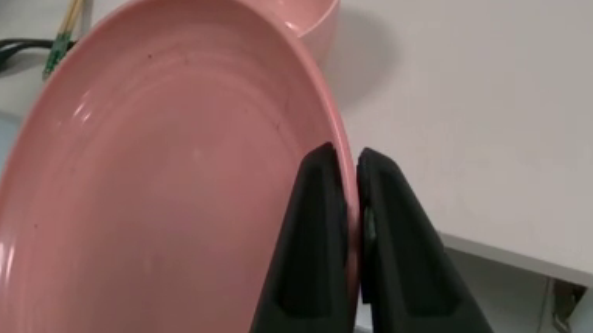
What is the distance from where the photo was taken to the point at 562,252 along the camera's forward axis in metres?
0.29

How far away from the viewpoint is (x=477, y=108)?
37.5 cm

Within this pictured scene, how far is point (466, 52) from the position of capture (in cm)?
41.4

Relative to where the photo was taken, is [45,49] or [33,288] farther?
[45,49]

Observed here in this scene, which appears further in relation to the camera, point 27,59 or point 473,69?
point 27,59

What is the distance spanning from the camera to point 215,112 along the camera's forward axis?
15.8 centimetres

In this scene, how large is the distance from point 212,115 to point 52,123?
0.248 feet

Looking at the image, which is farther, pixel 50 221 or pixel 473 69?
pixel 473 69

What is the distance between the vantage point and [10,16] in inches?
24.13

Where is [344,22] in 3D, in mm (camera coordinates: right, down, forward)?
(43, -132, 469)

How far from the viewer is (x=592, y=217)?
0.30 metres

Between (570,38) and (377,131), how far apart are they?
0.579 ft

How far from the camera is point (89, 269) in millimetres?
182

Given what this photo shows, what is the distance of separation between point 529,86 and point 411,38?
110 millimetres

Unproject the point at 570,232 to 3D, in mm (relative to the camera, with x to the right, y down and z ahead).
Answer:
(165, 40, 300)

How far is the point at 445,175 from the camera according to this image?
34.5cm

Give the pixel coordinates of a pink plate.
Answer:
[143,255]

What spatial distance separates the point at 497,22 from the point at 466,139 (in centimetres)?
13.3
